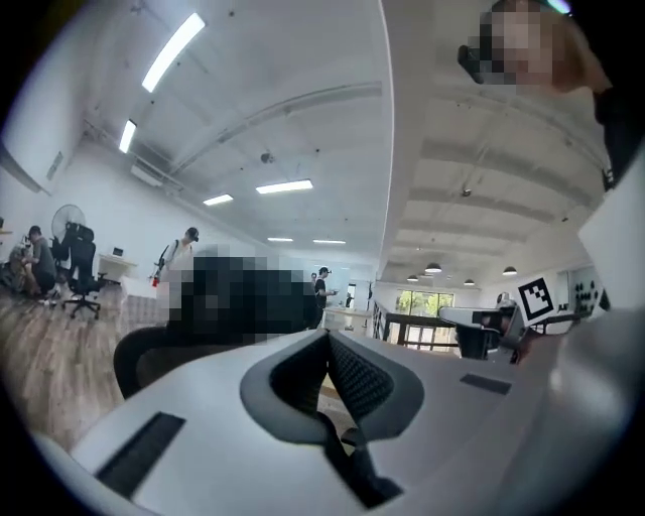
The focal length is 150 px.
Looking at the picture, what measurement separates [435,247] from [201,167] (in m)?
8.66

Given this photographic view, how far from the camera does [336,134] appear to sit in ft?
7.45

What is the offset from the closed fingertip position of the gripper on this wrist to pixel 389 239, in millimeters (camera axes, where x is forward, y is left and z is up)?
(2470, -1124, 369)

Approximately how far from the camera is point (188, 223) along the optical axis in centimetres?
383.7

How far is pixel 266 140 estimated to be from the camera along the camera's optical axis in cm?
248.9

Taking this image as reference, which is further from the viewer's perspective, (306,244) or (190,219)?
(306,244)

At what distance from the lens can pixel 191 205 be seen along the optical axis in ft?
12.91

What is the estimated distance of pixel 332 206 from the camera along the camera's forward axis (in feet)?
15.31

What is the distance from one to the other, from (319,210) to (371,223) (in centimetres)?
189.7

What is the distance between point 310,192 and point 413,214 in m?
3.15

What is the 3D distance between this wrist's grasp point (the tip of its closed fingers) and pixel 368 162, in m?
3.48

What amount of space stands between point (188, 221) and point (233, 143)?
118.33 inches

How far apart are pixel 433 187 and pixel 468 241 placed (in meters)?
3.42

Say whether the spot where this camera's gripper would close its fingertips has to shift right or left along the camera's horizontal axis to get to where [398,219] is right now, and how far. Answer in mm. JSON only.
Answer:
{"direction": "right", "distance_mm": 957}

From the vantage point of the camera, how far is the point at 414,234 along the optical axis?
5.07m

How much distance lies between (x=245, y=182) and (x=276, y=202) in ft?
3.89

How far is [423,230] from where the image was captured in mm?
4660

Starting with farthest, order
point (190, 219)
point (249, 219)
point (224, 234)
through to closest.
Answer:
point (249, 219) > point (224, 234) > point (190, 219)

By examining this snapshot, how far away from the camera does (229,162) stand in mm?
3088

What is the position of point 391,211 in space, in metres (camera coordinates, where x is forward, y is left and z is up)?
(1.726, -0.798, 0.558)

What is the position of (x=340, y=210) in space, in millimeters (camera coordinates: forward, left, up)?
(4844, -475, 1536)

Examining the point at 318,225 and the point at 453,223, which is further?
the point at 318,225

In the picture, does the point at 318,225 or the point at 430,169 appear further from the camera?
the point at 318,225

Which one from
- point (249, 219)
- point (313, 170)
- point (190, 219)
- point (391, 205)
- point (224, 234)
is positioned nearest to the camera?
point (391, 205)

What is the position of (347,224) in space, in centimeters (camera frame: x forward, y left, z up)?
(574.9, -82.9, 126.4)

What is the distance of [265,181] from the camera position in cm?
382.7
